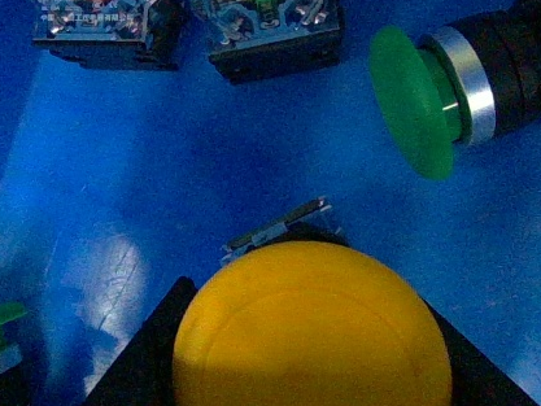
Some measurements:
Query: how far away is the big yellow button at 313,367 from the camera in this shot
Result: I'd estimate 0.074 m.
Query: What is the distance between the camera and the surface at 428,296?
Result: The camera is 0.141 m from the surface at 428,296.
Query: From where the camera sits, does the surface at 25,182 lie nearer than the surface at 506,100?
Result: No
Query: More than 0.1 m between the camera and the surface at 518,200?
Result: Yes
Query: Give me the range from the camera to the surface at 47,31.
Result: Roughly 0.129 m.
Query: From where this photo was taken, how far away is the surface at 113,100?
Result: The depth is 0.156 m.
